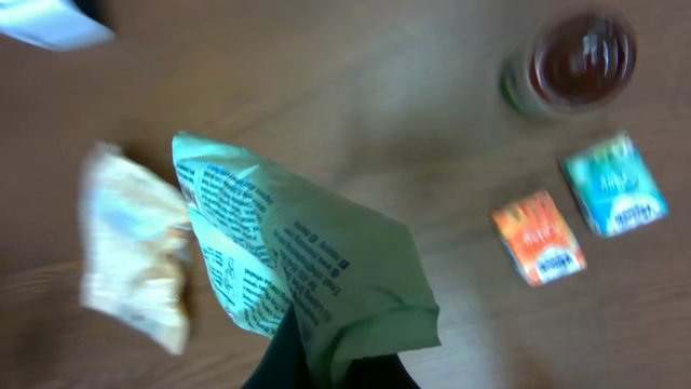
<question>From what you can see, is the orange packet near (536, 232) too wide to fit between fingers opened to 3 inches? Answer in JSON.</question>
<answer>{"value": false}</answer>
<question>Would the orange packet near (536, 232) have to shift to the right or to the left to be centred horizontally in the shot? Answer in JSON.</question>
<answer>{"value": "left"}</answer>
